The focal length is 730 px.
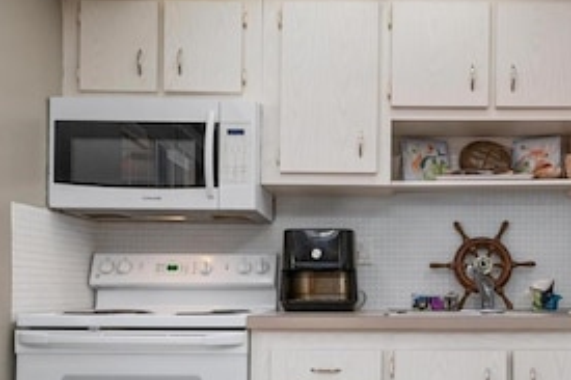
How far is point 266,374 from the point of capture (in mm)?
2394

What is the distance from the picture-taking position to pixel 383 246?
301 cm

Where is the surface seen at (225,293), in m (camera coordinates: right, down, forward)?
(-0.24, 0.42, 2.98)

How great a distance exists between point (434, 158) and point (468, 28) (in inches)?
20.8

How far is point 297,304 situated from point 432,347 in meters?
0.60

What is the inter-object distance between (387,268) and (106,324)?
1142mm

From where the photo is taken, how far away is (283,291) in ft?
9.24

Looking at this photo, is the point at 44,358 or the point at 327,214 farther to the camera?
the point at 327,214

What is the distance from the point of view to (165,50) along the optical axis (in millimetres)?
2889

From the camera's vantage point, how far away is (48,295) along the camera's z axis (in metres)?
2.73

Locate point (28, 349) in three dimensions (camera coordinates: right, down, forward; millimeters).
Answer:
(-827, 526, 2463)

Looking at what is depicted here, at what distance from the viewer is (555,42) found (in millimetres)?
2686

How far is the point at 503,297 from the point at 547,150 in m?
0.63

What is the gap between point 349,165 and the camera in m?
2.74

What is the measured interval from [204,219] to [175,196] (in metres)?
0.31

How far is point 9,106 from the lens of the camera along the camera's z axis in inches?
99.9

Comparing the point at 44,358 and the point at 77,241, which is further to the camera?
the point at 77,241

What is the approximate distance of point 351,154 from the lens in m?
2.74

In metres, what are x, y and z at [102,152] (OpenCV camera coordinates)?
(-0.65, -0.12, 2.79)

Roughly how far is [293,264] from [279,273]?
233 mm
